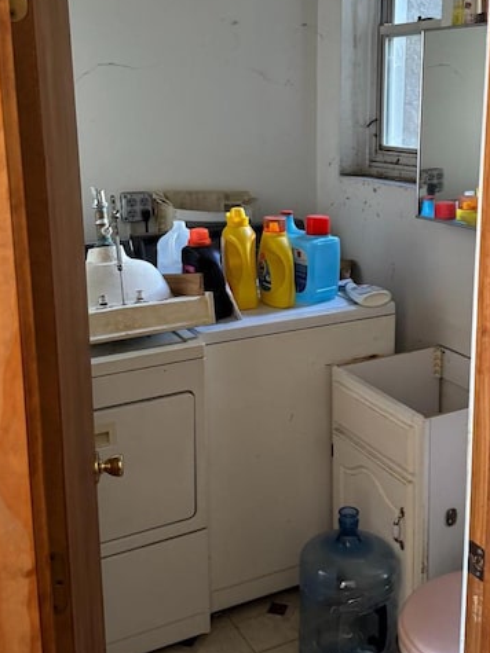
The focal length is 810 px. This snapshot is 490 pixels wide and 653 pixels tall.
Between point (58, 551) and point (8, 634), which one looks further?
point (58, 551)

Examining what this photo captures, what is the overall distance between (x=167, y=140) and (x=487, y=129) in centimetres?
156

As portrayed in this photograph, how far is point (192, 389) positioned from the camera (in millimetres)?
2129

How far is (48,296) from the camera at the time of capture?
1.01m

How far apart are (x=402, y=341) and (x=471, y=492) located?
4.30ft

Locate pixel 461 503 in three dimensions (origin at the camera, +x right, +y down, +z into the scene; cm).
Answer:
(56, 45, 213)

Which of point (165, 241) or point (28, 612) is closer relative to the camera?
point (28, 612)

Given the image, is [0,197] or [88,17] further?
[88,17]

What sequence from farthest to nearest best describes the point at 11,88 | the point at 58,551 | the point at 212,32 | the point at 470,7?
1. the point at 212,32
2. the point at 470,7
3. the point at 58,551
4. the point at 11,88

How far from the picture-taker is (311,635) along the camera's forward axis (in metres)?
2.25

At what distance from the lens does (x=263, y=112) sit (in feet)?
8.65

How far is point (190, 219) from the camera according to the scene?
257 cm

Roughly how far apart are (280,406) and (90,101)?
3.49ft

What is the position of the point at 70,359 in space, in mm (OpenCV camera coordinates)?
(-256, 47, 1219)

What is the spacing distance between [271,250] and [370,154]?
1.91 ft

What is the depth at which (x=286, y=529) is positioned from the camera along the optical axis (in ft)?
7.98

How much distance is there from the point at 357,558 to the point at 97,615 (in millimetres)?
863

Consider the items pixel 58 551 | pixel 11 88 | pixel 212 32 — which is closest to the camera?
pixel 11 88

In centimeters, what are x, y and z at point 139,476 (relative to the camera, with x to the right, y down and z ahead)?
(-27, 38, 212)

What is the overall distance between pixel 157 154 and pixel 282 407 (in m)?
0.88

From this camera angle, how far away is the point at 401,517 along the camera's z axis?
2.12 meters

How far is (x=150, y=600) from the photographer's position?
7.32ft

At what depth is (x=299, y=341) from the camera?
229 centimetres
